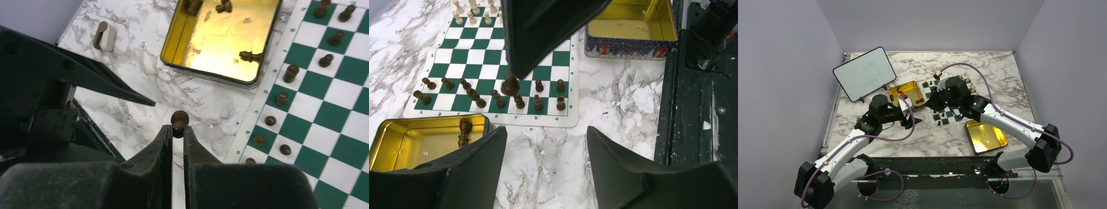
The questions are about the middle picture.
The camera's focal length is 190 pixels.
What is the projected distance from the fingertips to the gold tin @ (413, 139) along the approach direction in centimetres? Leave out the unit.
9

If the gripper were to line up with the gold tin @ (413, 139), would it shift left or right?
left

